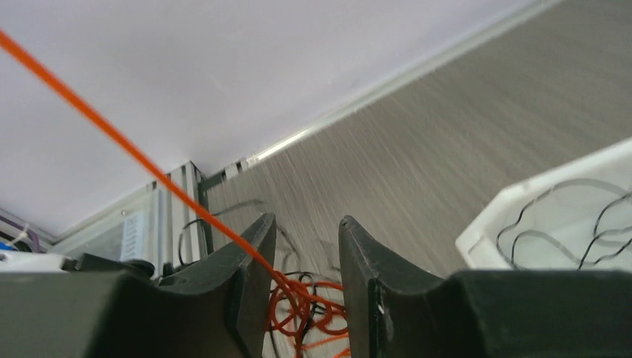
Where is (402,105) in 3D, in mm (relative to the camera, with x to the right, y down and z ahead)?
(130, -111, 460)

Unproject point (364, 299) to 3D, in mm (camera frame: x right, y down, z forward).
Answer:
(12, 27, 75)

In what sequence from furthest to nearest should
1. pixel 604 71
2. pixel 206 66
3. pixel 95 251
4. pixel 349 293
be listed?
pixel 95 251, pixel 206 66, pixel 604 71, pixel 349 293

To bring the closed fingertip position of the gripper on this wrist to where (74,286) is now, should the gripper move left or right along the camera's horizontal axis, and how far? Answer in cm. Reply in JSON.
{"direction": "left", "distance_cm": 2.2}

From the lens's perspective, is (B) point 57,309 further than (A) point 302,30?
No

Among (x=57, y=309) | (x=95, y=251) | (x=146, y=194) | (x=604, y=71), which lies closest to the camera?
(x=57, y=309)

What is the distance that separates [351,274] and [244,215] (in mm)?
358

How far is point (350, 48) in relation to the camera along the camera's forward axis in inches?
20.65

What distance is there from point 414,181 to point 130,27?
1.337ft

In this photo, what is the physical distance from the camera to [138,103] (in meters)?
0.477

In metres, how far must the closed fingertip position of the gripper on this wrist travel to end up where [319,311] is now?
0.202

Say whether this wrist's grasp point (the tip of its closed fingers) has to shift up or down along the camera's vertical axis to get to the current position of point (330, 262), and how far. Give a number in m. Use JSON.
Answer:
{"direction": "down", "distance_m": 0.068}

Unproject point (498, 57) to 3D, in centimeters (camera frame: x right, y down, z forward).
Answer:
(26.2, -17.5, 44.8)

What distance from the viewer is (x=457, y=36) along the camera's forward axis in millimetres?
564

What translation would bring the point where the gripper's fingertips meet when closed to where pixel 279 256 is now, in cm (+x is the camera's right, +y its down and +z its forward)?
(-3.5, 6.8, 22.6)

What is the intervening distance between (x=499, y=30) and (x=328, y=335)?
498 mm

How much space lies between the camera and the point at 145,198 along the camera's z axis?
54.5cm

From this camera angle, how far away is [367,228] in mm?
356

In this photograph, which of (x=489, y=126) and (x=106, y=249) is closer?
(x=489, y=126)

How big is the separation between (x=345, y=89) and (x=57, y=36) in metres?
0.414

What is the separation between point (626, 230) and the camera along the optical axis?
0.861ft

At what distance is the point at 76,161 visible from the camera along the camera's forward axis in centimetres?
50.4

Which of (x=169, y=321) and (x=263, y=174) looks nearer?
(x=169, y=321)

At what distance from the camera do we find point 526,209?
24.5 cm

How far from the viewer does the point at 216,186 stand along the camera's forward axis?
500 millimetres

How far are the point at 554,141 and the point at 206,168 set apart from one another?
20.15 inches

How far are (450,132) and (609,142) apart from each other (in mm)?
149
